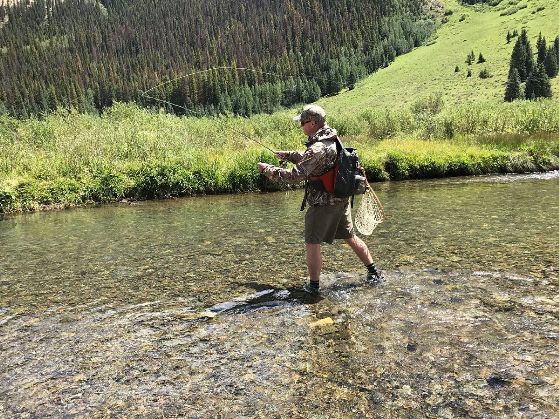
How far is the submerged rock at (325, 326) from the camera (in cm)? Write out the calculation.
Edges: (310, 328), (333, 321)
Actual size ≈ 26.9 cm
Size in pixels = sqrt((333 - 310)^2 + (328 - 321)^2) = 24 px
Focal length ≈ 360 px
Depth = focal length * actual size / size in pixels = 360 * 26.9 / 24 = 403.5 cm
